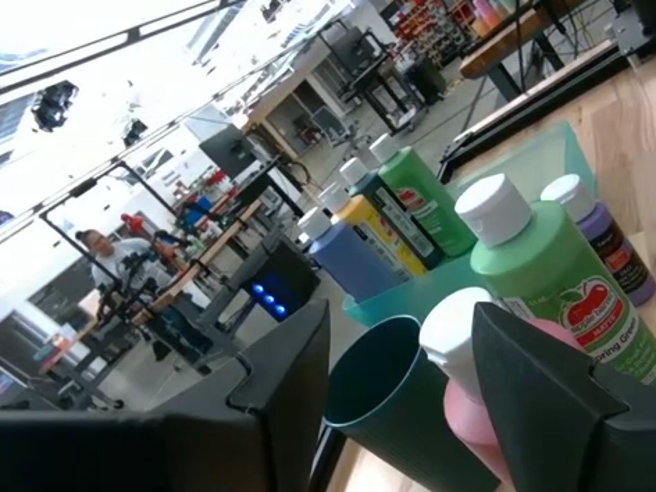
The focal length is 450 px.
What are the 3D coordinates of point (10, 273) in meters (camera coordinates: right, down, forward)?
(-2.479, 0.214, 3.737)

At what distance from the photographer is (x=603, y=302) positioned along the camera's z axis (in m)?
0.186

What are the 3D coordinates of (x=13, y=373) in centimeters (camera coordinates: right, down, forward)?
(-238.9, 97.2, 362.0)

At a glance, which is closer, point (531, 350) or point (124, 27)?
point (531, 350)

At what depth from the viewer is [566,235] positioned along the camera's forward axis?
0.593 ft

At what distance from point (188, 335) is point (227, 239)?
75.1cm

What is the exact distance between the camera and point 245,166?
3.581m

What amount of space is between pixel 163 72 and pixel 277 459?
4879 millimetres

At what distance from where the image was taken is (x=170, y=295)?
9.485ft

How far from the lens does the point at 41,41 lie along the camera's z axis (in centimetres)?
290.4

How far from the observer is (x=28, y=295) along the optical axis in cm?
376.5

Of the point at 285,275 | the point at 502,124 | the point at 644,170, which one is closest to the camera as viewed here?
the point at 644,170

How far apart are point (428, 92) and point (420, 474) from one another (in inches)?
189.27

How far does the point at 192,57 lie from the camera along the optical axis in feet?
14.912

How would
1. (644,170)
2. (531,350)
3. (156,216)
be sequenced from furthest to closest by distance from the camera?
(156,216), (644,170), (531,350)

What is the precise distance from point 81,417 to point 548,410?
64 mm

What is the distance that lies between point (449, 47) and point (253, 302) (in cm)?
320.0

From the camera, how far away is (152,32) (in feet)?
10.107

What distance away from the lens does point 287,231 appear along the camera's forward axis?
3.952 metres

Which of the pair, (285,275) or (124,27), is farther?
(285,275)

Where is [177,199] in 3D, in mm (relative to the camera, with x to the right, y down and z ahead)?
(-1254, -389, 3906)

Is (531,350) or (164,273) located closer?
(531,350)

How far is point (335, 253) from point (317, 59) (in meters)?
4.971
